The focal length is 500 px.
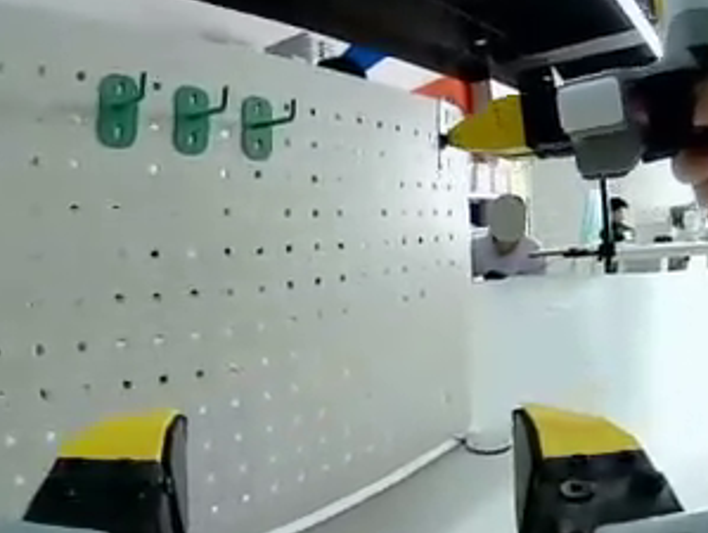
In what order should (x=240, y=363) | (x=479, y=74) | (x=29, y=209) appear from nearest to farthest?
(x=29, y=209) → (x=240, y=363) → (x=479, y=74)

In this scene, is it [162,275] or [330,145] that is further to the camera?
[330,145]

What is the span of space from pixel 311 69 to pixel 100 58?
0.553 feet

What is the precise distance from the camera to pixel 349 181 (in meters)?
0.398

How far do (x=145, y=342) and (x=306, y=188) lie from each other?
0.532 ft

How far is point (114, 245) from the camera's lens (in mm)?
265

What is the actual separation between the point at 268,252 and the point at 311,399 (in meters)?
0.119

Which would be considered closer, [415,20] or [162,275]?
[162,275]

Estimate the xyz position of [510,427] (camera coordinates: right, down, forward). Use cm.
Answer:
(18.2, 19.6, 55.5)

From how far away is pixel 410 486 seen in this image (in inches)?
17.34

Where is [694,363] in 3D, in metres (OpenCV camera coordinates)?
(0.524, 0.174, 0.640)

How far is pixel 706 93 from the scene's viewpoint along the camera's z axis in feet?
0.530

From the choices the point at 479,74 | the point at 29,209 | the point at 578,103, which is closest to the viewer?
the point at 578,103

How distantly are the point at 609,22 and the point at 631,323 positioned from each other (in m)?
4.486

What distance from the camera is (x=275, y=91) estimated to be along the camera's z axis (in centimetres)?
34.1

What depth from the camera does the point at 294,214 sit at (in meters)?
0.360

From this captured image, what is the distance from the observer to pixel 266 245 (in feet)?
1.123

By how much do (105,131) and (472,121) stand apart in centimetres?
20.2

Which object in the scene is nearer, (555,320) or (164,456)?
(164,456)

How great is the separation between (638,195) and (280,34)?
13.787ft

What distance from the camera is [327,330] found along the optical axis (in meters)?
0.387

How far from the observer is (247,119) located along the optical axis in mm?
325

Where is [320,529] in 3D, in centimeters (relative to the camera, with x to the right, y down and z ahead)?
(-2.5, 21.7, 37.0)
